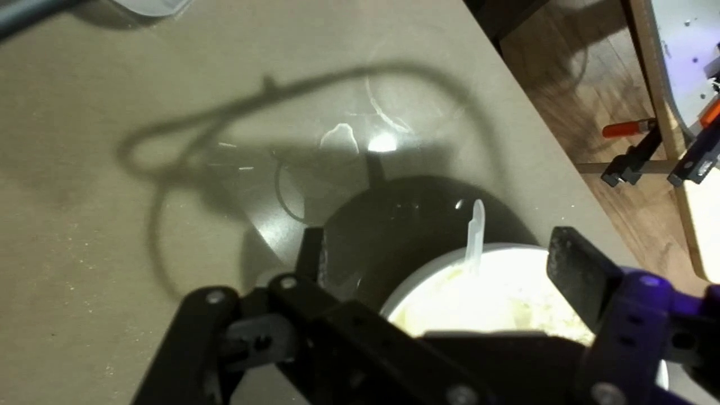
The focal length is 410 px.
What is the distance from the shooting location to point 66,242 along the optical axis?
26.6cm

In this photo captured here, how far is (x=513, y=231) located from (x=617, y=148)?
1.202 metres

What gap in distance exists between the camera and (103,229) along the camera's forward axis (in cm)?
26.6

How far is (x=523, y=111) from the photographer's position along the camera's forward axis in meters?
0.272

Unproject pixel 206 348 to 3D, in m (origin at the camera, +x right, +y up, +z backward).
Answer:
(-0.034, -0.031, -0.089)

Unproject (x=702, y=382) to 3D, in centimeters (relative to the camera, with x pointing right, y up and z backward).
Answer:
(9.1, -4.8, -11.1)

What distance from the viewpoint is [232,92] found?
0.263 meters

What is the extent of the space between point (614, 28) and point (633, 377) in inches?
57.28

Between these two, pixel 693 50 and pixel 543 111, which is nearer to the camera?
pixel 693 50

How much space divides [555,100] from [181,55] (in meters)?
1.217

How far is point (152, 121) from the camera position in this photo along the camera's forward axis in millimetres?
262

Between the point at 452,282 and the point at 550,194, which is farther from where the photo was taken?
the point at 550,194

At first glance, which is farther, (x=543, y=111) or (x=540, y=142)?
(x=543, y=111)

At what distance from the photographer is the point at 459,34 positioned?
0.266m

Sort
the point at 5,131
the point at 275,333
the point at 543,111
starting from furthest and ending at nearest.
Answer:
the point at 543,111, the point at 5,131, the point at 275,333

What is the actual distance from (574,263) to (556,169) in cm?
15.3

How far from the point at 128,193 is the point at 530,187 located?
26.3 centimetres

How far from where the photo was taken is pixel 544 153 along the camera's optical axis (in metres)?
0.275

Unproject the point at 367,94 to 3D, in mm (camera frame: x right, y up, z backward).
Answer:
(3, 70, -267)

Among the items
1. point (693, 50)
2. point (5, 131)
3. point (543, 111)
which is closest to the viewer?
point (5, 131)

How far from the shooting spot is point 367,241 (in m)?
0.276

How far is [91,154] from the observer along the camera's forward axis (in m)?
0.262

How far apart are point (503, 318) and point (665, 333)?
0.148 meters
